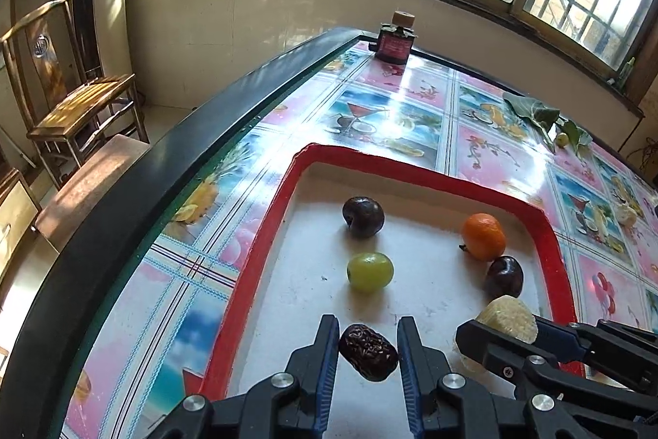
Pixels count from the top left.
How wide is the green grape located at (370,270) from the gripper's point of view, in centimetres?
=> 2.5
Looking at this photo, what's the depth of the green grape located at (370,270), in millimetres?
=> 159
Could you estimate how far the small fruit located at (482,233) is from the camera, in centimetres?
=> 18.4
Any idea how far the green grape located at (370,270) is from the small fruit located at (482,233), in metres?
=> 0.081
